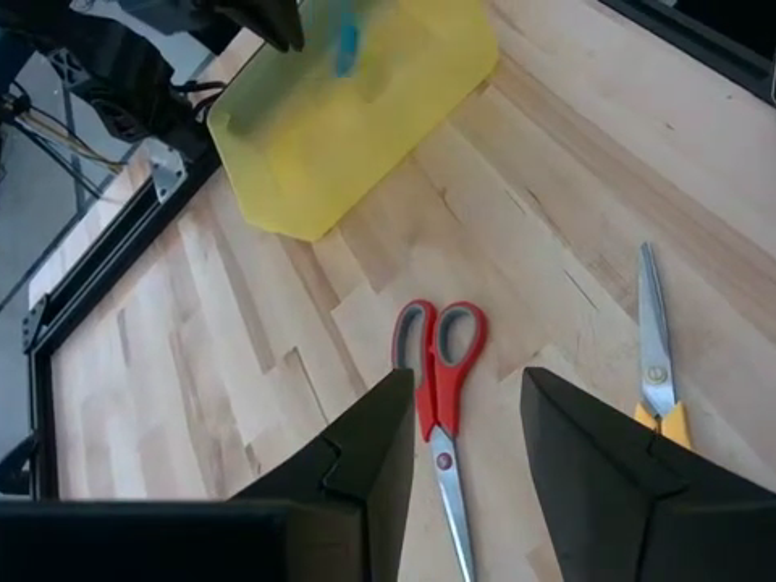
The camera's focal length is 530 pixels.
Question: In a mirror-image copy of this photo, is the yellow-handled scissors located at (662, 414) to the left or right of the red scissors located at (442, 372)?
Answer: Left

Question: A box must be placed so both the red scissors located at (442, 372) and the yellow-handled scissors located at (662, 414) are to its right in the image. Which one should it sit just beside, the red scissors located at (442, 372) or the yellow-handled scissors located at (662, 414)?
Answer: The red scissors

